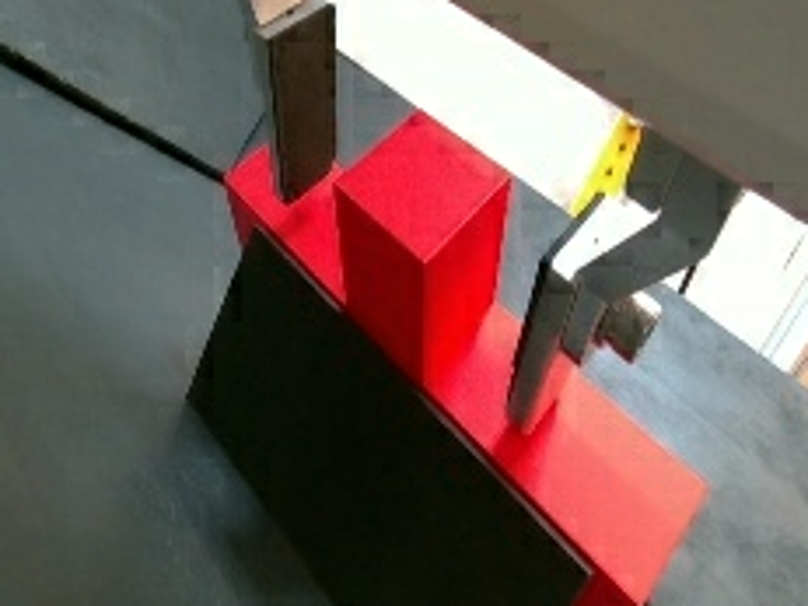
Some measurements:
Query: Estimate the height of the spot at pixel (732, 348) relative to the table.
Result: 13.6cm
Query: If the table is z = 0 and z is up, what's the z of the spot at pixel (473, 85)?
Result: 19.4cm
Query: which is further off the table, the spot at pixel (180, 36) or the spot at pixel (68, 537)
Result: The spot at pixel (180, 36)
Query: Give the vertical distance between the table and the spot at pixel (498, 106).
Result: 19.1cm
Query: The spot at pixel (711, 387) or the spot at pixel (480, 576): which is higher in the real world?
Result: The spot at pixel (711, 387)
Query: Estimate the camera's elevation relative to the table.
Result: 7.6cm
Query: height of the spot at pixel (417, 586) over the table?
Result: 2.0cm
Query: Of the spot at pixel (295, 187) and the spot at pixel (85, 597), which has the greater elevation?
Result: The spot at pixel (295, 187)
